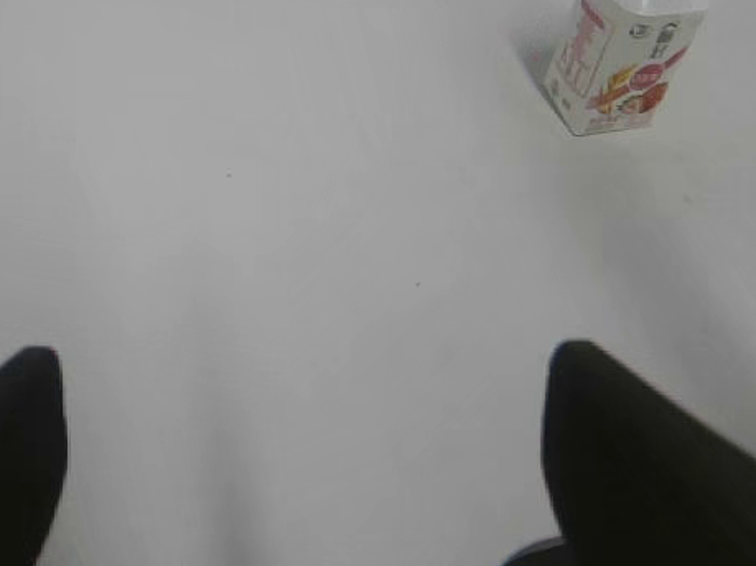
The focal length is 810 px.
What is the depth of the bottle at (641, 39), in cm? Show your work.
Actual span: about 6.1 cm
Edge pixels: (575, 6), (681, 59)
Span in pixels = sqrt((681 - 575)^2 + (59 - 6)^2) = 119 px
Depth = focal length * actual span / span in pixels = 810 * 6.1 / 119 = 41.5 cm
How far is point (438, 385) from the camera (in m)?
0.378
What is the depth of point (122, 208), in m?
0.442
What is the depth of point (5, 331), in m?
0.388
